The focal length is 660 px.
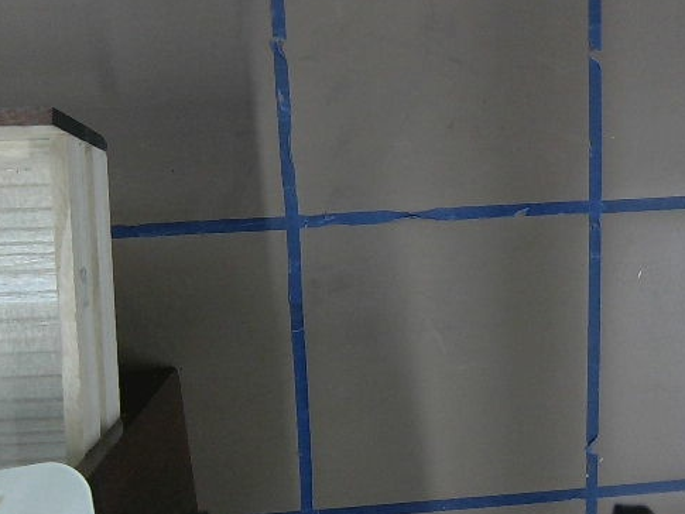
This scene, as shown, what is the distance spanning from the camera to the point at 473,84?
0.502 m

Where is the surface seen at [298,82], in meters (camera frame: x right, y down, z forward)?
(-0.032, -0.129, 0.495)

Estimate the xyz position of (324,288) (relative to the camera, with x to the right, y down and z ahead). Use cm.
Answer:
(-1.4, 2.5, 51.0)

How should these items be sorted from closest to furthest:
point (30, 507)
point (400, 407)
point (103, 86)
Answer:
point (30, 507)
point (103, 86)
point (400, 407)

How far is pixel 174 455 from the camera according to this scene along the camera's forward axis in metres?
0.466

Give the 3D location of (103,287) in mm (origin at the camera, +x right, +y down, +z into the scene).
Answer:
(-136, 17, 376)

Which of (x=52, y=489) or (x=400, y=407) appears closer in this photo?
(x=52, y=489)

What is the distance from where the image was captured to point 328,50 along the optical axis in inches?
19.46

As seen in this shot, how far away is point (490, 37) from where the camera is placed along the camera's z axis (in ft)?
1.637

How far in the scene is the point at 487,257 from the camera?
515 millimetres

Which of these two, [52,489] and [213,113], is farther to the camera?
[213,113]

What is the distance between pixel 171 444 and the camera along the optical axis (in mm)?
466

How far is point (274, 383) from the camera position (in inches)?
20.29

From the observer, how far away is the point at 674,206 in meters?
0.518

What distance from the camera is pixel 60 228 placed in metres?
0.336

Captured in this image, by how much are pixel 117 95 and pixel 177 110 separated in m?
0.044

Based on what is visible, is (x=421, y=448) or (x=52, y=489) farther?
(x=421, y=448)

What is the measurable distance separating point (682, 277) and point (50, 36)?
0.517m

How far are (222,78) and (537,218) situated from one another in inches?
10.32

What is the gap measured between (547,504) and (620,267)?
20.6 centimetres

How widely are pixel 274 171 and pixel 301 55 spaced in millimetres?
87

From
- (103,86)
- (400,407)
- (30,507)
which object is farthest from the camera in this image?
(400,407)

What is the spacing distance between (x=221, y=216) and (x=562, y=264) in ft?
0.885
